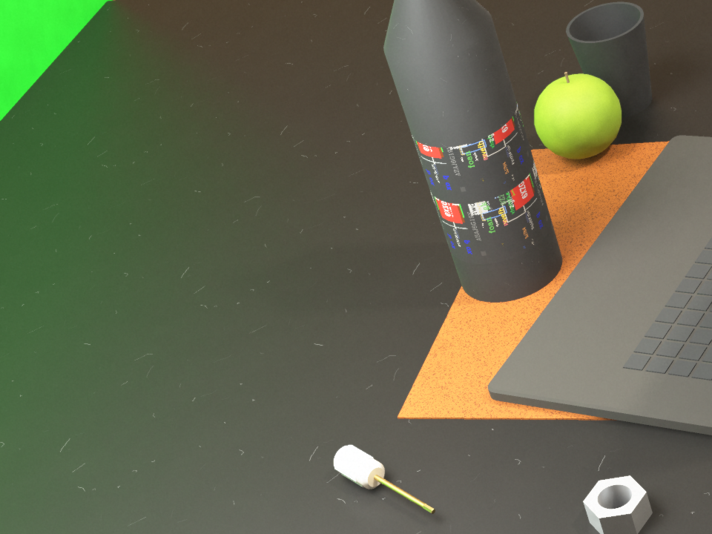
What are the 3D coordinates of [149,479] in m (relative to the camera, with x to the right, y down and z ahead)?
(-0.165, 0.170, 1.534)

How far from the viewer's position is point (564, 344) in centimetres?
149.3

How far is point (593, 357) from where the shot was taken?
1.469 metres

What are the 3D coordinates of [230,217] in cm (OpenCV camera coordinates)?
(-12.0, -4.7, 183.5)

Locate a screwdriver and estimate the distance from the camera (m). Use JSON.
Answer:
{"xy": [368, 472], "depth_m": 1.428}

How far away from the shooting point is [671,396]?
4.606ft

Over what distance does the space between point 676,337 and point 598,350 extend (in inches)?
2.36

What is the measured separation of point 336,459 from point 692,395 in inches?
10.66

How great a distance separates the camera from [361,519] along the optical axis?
1417mm

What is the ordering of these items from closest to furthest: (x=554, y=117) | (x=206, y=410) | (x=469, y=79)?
1. (x=469, y=79)
2. (x=206, y=410)
3. (x=554, y=117)

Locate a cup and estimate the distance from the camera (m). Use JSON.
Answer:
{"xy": [615, 51], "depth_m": 1.721}

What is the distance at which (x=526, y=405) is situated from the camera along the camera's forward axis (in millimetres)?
1462

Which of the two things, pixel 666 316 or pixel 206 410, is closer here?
pixel 666 316

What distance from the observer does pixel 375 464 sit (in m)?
1.431

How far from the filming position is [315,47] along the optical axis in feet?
6.816

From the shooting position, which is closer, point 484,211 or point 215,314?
point 484,211

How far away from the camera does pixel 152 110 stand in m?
2.072

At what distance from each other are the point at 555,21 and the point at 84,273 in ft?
1.792

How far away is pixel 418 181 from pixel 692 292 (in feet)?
1.205
